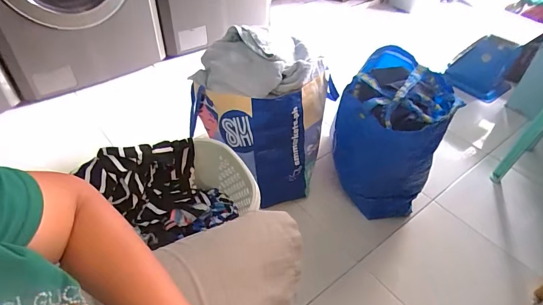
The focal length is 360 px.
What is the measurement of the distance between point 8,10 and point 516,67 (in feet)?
6.732

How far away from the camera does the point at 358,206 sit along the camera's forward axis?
120.7 centimetres

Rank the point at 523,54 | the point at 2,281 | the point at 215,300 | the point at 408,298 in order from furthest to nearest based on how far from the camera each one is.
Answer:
the point at 523,54 → the point at 408,298 → the point at 215,300 → the point at 2,281

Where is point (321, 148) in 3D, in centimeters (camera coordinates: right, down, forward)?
(19.9, -1.7, 142.7)

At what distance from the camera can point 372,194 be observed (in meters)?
1.156

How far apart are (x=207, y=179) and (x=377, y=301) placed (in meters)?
0.590

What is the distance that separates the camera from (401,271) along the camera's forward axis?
1104mm

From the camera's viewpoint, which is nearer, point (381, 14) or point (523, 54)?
point (523, 54)

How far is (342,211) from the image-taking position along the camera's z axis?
1.201m

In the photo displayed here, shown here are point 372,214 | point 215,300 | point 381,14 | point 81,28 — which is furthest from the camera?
point 381,14

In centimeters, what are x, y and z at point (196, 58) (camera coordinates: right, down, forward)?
(-35.2, -44.4, 170.8)

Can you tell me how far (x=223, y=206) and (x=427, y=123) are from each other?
0.584 meters

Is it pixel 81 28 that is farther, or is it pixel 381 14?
pixel 381 14

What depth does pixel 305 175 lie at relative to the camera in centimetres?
119.5

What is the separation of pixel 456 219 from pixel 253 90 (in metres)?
0.846

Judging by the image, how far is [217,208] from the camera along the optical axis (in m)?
0.921

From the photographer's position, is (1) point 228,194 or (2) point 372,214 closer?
(1) point 228,194

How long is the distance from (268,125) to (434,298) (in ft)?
2.331

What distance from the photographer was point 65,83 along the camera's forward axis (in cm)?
149.6

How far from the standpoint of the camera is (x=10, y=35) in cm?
133.0

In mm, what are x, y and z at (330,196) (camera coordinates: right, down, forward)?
(201, 150, 1234)

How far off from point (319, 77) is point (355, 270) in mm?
597

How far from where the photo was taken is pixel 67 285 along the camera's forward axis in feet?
0.816
